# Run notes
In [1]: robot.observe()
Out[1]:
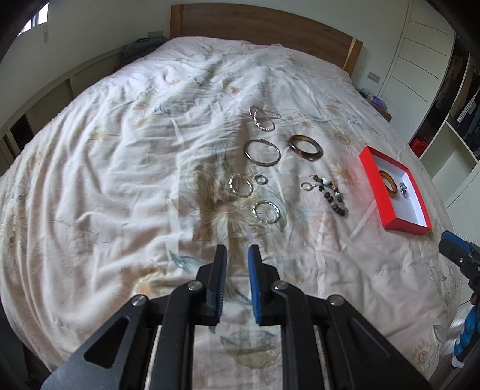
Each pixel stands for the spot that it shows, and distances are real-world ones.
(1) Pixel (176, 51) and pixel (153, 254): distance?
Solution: That's roughly 134.9 cm.
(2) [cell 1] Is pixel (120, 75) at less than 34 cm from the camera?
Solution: No
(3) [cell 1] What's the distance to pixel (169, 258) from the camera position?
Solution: The camera is 18.3 cm from pixel (169, 258).
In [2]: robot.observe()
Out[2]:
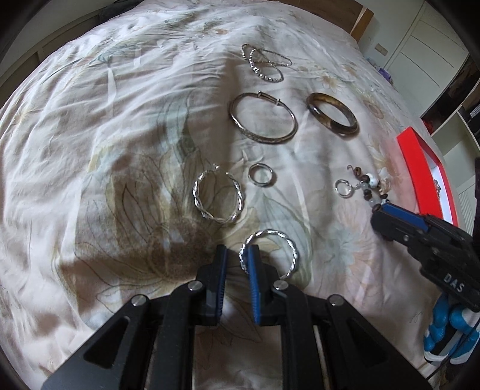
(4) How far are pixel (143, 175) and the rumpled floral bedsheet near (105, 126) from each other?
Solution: Approximately 6.9 cm.
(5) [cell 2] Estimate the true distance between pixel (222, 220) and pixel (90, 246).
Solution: They're about 8.2 cm apart.
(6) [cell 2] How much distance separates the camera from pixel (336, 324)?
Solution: The camera is 5.0 cm from pixel (336, 324).
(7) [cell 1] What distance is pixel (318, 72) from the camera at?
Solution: Depth: 99.9 cm.
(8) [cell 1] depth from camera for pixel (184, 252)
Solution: About 18.7 cm.
